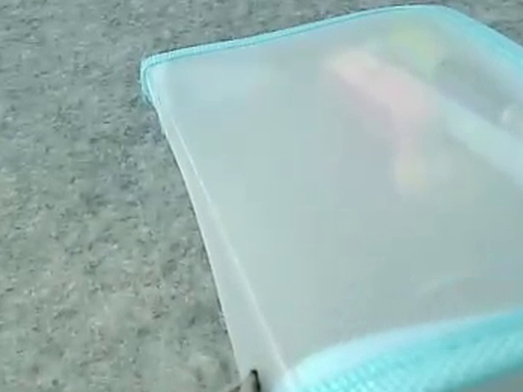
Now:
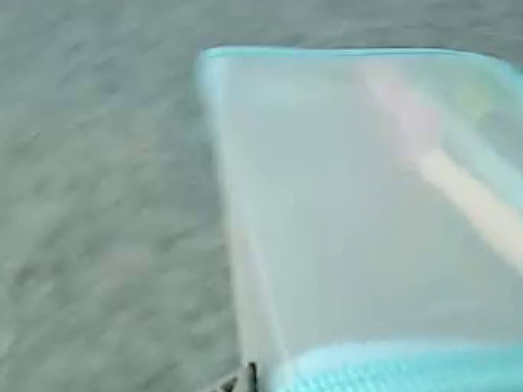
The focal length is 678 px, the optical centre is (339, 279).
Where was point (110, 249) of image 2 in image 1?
out of view
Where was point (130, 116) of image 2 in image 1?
out of view
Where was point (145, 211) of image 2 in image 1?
out of view
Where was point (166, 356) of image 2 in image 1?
out of view
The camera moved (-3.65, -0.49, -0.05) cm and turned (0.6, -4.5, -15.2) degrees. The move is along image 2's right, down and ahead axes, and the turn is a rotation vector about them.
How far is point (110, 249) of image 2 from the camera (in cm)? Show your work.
In image 1: out of view, so can't triangulate
Depth ≈ 23.9 cm
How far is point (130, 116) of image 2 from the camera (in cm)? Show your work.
In image 1: out of view, so can't triangulate
Depth ≈ 27.7 cm
